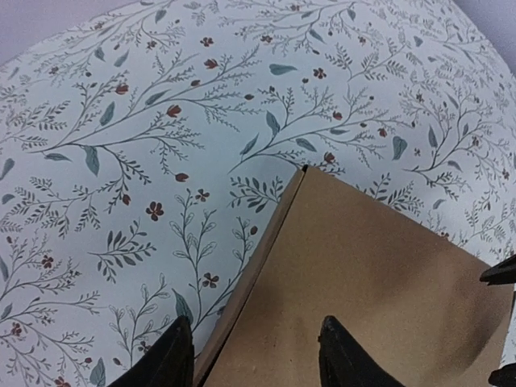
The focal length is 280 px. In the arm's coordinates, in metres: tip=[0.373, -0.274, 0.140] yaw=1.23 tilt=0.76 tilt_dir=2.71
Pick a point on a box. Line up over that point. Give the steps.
Box: pixel (337, 254)
Going straight down, the gripper lands at: (248, 313)
Error right in the image ≈ 0.058 m
Error up in the image ≈ 0.034 m
Image right, in the arm's axes = (cos(yaw), sin(yaw)) = (cos(1.23), sin(1.23)) = (0.334, 0.942)
Image up, in the arm's axes = (-sin(yaw), cos(yaw)) = (-0.942, 0.334)
Move = error right × image right + error up × image up = 0.058 × (0.334, 0.942) + 0.034 × (-0.942, 0.334) = (-0.013, 0.066) m
Goal = tip + move = (0.373, -0.274) + (-0.013, 0.066) = (0.360, -0.208) m
Length of the move = √((-0.013)² + 0.066²) = 0.067 m
Lined up before the move (within 0.02 m)? 0.067 ≥ 0.02, so no
